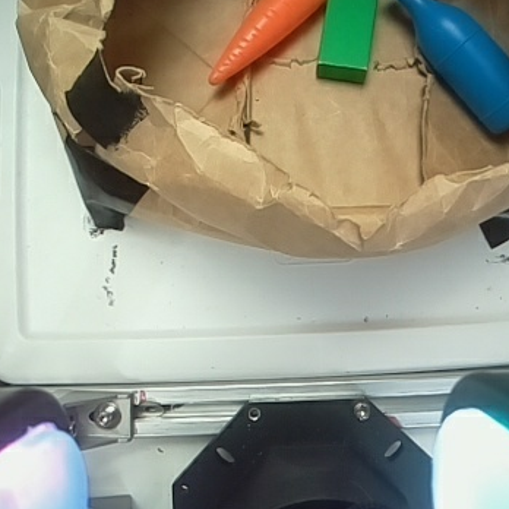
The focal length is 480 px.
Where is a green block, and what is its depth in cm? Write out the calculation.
Position in the image: (350, 6)
Edge pixels: (323, 25), (372, 32)
Apparent size = sqrt((372 - 323)**2 + (32 - 25)**2) = 49 px
Actual size ~ 2.9 cm
Distance from the camera = focal length * actual size / apparent size = 480 * 2.9 / 49 = 28.4 cm
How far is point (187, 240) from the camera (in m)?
0.288
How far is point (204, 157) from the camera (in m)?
0.170
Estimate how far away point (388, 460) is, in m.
0.240
